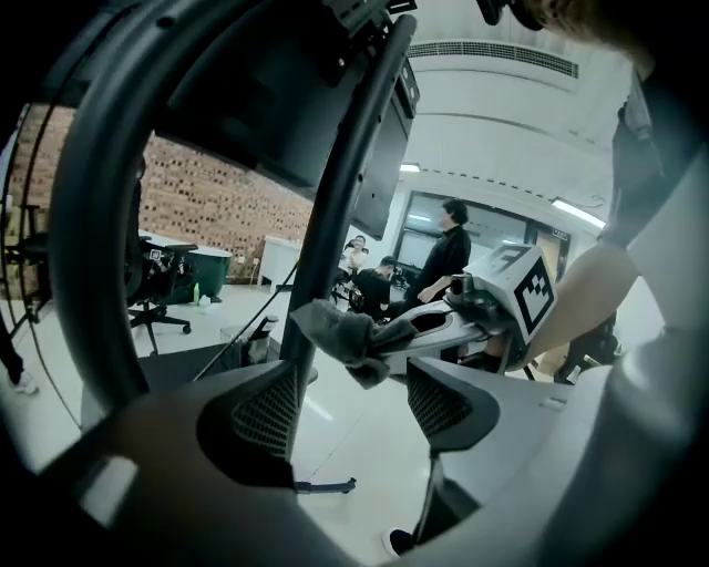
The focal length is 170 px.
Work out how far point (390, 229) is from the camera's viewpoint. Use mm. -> 3575 mm
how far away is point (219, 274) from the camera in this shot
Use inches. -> 65.5 in
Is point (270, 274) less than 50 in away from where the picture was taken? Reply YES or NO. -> NO
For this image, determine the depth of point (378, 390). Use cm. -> 115.3 cm
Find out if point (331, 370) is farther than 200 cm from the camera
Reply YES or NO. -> NO
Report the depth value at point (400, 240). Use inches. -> 145.5 in
